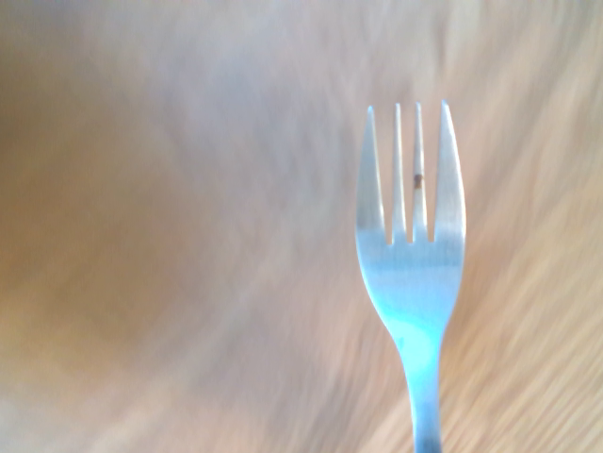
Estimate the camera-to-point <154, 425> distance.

0.158 m

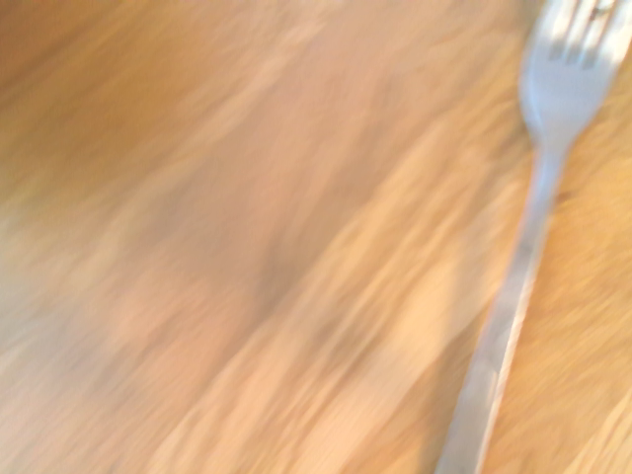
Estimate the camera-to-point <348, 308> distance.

0.197 m

